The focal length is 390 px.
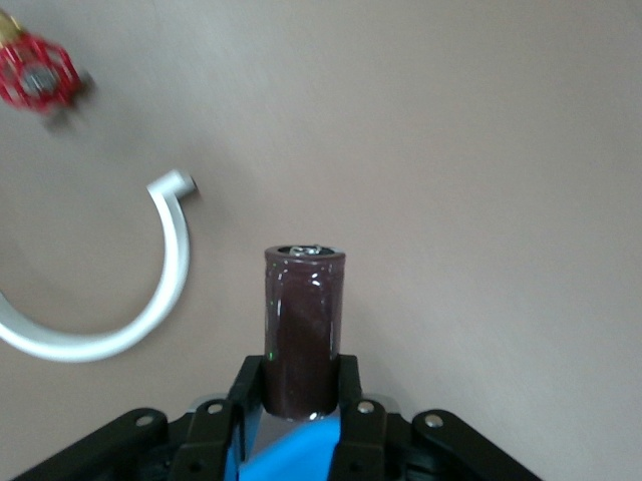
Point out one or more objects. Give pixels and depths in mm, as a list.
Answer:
- white curved bracket (139,327): 285 mm
- dark brown electrolytic capacitor (305,331): 138 mm

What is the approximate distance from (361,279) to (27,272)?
0.860 ft

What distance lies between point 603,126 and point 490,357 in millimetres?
205

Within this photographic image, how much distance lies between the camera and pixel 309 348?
5.45 inches

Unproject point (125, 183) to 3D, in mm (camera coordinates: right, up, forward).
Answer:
(-153, 47, 298)

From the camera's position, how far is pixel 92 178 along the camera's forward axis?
0.297 metres

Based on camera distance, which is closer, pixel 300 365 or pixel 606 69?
pixel 300 365

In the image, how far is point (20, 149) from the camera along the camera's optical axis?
0.293 meters

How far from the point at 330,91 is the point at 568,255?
23.2 centimetres

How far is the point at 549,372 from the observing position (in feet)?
1.058

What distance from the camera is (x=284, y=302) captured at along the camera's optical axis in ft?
0.452

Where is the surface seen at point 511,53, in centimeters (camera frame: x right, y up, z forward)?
(14.5, 14.8, 29.8)

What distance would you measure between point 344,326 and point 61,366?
22.9 cm

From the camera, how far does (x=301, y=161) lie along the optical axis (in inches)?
11.84

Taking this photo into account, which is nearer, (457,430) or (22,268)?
(457,430)

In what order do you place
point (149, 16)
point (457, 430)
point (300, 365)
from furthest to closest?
1. point (149, 16)
2. point (300, 365)
3. point (457, 430)

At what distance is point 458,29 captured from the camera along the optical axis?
0.295 meters

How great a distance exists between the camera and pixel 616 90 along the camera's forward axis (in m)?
0.303
